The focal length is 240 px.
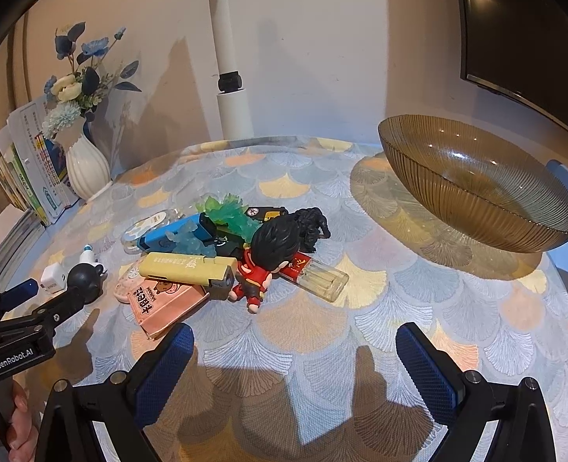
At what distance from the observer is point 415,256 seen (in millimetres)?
176

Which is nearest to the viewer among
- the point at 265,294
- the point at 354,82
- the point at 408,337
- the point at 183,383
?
the point at 408,337

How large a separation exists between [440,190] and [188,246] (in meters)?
0.190

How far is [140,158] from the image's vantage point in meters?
0.477

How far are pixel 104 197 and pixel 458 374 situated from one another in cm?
49.2

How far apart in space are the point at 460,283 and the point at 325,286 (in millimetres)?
108

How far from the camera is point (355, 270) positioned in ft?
0.571

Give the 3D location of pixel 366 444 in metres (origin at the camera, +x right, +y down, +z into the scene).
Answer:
(0.042, 0.107, 0.082)

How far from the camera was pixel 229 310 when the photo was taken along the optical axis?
15.9 centimetres

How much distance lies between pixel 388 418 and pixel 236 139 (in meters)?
0.369

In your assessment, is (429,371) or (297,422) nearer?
(429,371)

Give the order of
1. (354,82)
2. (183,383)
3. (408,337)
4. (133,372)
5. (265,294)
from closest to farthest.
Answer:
(133,372), (408,337), (183,383), (265,294), (354,82)

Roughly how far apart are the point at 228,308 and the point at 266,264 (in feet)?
0.136

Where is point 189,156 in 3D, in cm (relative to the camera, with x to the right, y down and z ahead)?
(-15.2, -12.2, 35.8)

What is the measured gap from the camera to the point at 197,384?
0.387ft

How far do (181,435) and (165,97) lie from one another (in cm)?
51.2

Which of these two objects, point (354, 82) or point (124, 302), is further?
point (354, 82)

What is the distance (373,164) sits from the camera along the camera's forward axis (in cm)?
30.3

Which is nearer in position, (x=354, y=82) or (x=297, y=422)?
(x=297, y=422)

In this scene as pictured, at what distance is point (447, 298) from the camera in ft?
0.461

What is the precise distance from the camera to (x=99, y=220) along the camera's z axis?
29.0cm

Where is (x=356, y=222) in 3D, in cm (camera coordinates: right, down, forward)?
(6.7, -0.9, 21.6)

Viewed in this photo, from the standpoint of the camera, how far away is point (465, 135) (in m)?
0.245
